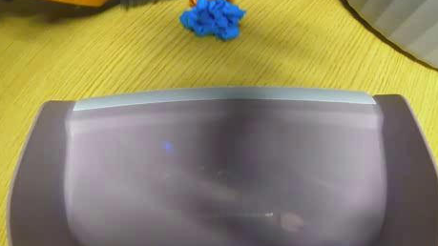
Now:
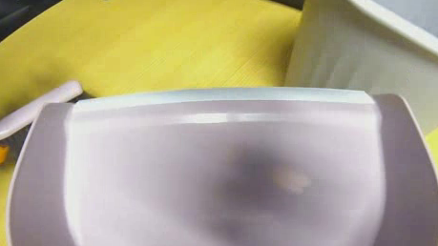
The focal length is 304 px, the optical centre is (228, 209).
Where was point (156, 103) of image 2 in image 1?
moved
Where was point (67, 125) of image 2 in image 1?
moved
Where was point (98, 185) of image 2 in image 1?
moved
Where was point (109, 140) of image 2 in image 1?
moved
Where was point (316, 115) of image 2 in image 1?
moved
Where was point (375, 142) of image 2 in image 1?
moved
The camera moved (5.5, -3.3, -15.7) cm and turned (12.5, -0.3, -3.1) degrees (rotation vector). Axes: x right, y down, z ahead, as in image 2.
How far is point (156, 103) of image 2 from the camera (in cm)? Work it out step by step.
Same point in image 1: it moved, so can't triangulate
Depth by eye ≈ 15.5 cm
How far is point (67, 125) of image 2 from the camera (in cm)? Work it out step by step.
Same point in image 1: it moved, so can't triangulate
Depth by eye ≈ 15.7 cm
